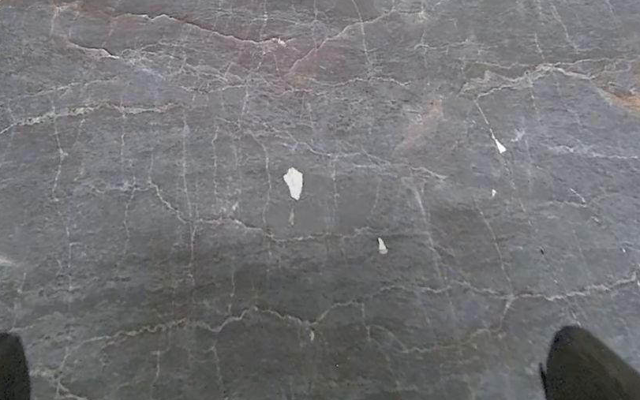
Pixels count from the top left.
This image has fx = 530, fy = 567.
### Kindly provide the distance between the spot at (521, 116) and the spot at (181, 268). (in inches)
4.9

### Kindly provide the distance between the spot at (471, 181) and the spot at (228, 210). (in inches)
3.2

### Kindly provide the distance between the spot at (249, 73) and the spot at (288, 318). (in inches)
3.4

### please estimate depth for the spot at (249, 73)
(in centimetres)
19.8

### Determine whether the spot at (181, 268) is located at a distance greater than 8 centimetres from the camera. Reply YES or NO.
YES.

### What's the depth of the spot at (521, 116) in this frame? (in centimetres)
19.0

